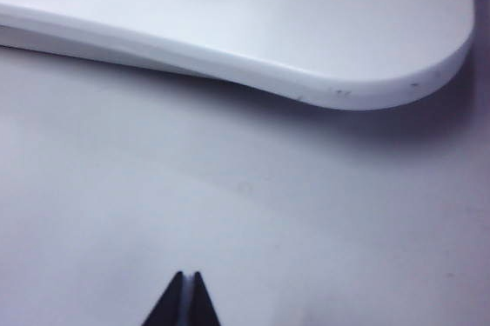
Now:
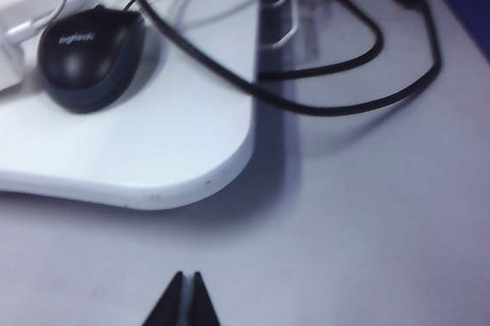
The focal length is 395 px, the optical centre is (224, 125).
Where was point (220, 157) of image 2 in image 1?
[433, 56]
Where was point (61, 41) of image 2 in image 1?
out of view
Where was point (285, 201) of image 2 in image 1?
[474, 129]
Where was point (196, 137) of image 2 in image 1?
[396, 27]
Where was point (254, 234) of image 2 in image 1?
[431, 161]
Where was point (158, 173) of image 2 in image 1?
[348, 64]
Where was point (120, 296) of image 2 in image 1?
[268, 198]
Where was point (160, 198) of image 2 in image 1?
[347, 95]
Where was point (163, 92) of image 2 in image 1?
out of view
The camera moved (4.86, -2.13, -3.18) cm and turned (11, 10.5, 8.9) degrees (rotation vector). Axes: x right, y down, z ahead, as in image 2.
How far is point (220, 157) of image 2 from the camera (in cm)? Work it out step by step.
Same point in image 1: (433, 56)
Lens distortion: small
Corrected for the turn = (433, 56) rotated by (-11, -10.5, -8.9) degrees = (339, 111)
Disparity in x = 339 - 220 = 119 px
Pixels from centre = 339 - 224 = 115 px
Depth = (focal length * move right - pixels from centre * move ahead) / disparity = (395 * 4.86 - 115 * (-3.18)) / 119 = (1919.7 - (-365.7)) / 119 = 2285.4 / 119 = 19.2 cm
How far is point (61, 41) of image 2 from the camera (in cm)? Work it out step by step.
Same point in image 1: out of view, so can't triangulate
Depth: about 23.2 cm
